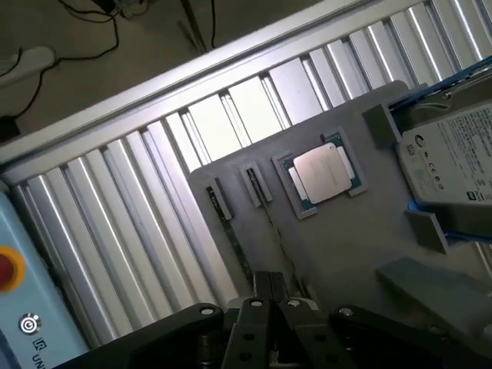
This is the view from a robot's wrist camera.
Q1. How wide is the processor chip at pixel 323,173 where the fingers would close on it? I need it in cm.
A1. 3.7 cm

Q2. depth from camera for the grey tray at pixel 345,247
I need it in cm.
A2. 26.3 cm

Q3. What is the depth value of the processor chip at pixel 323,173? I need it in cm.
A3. 24.9 cm

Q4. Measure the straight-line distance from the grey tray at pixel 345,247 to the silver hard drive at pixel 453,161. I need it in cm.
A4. 10.9 cm

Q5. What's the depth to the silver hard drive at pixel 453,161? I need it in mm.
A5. 193 mm

